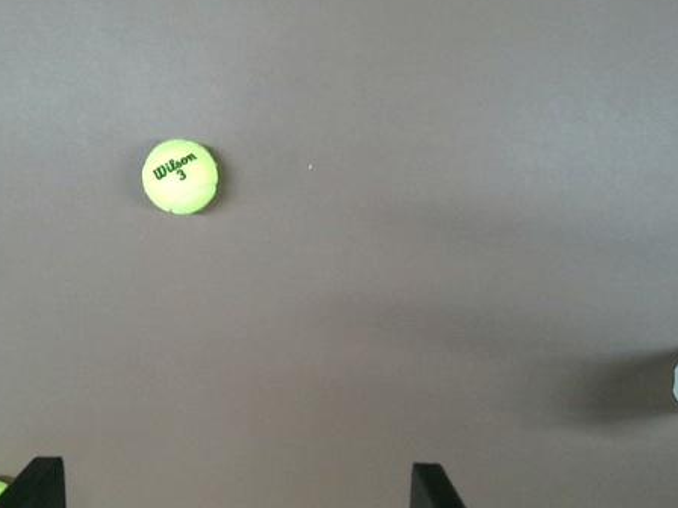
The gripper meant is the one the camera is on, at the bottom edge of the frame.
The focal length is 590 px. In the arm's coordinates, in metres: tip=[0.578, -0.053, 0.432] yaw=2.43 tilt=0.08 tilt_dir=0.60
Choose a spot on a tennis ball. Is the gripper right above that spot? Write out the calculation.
Tennis ball: at (182, 168)
Going straight down, the gripper lands at: (274, 264)
Gap right in the image ≈ -0.078 m
Gap up in the image ≈ 0.097 m
Image right, in the arm's axes = (cos(yaw), sin(yaw)) = (cos(2.43), sin(2.43)) = (-0.757, 0.653)
Image up, in the arm's axes = (-sin(yaw), cos(yaw)) = (-0.653, -0.757)
Move = gap right × image right + gap up × image up = -0.078 × (-0.757, 0.653) + 0.097 × (-0.653, -0.757) = (-0.004, -0.124) m
Target = tip + move = (0.578, -0.053) + (-0.004, -0.124) = (0.574, -0.177) m
Distance to move = √((-0.004)² + (-0.124)²) = 0.124 m
Lined up (within 0.02 m)? 0.124 ≥ 0.02, so no
